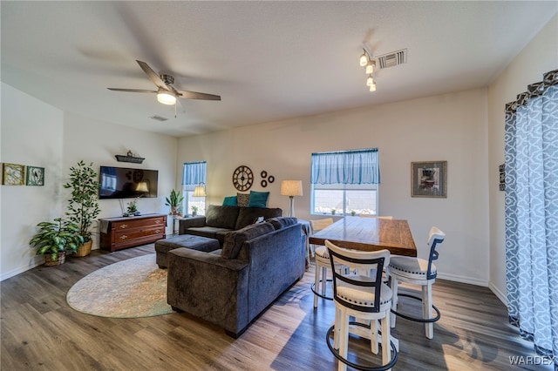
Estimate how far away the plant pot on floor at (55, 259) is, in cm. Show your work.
Edge pixels: (44, 260), (65, 257)
Physical span ≈ 38.0 cm
Span in pixels = √((65 - 44)² + (260 - 257)²) = 21 px
Focal length ≈ 210 px
Distance = focal length · physical span / span in pixels = 210 · 38.0 / 21 = 380.0 cm
